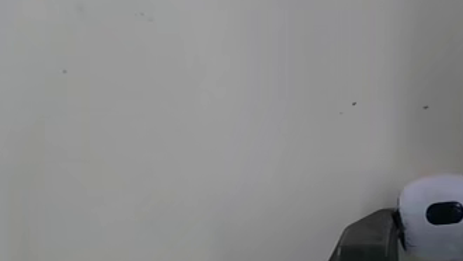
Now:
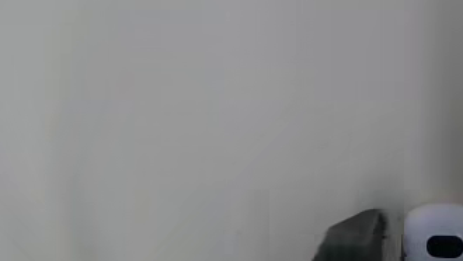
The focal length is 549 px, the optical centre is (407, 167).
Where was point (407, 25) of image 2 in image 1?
out of view
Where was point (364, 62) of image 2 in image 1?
out of view
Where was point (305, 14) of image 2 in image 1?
out of view
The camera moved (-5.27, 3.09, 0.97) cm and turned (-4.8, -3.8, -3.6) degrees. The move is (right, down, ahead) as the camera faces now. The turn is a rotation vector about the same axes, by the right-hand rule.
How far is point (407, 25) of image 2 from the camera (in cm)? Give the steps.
Same point in image 1: out of view, so can't triangulate
Estimated depth ≈ 9.5 cm
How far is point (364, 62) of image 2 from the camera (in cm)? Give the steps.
Same point in image 1: out of view, so can't triangulate
Estimated depth ≈ 9.7 cm
